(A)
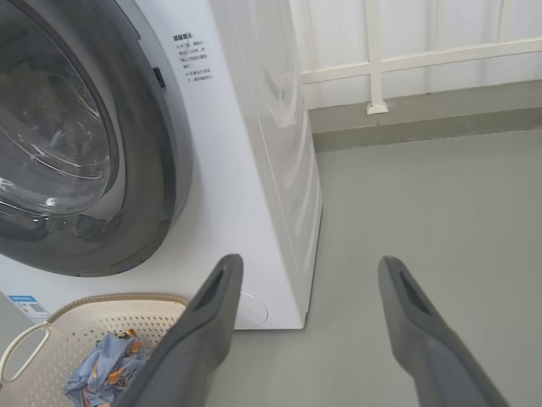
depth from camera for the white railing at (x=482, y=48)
1.018 m.
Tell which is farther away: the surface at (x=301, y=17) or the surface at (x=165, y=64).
The surface at (x=301, y=17).
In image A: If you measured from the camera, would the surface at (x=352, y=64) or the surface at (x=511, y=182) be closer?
The surface at (x=511, y=182).
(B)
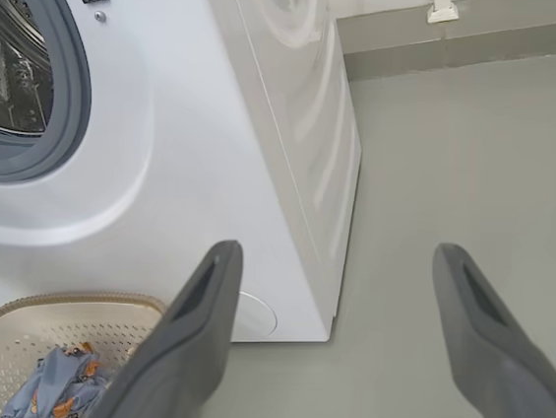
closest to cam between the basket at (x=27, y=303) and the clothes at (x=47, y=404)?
The clothes.
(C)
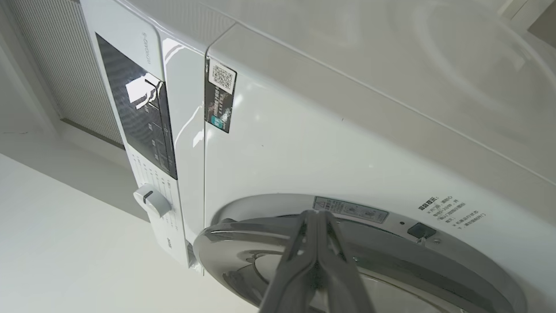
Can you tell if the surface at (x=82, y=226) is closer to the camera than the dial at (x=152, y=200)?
No.
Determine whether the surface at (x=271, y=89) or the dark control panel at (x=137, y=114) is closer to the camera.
The surface at (x=271, y=89).
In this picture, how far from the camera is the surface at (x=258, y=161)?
0.275 m.
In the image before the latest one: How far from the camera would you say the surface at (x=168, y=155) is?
0.435 m.
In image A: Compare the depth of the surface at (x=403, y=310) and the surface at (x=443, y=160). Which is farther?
The surface at (x=443, y=160).
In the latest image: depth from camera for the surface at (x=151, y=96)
0.277 m.
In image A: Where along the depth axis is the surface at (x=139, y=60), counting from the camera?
0.332 m.
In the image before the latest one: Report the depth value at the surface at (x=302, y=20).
0.541 m.
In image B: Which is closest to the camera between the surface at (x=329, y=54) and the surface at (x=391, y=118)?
The surface at (x=329, y=54).
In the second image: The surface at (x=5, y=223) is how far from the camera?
0.576 m.
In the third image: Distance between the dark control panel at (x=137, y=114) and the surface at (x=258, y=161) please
0.139 m.
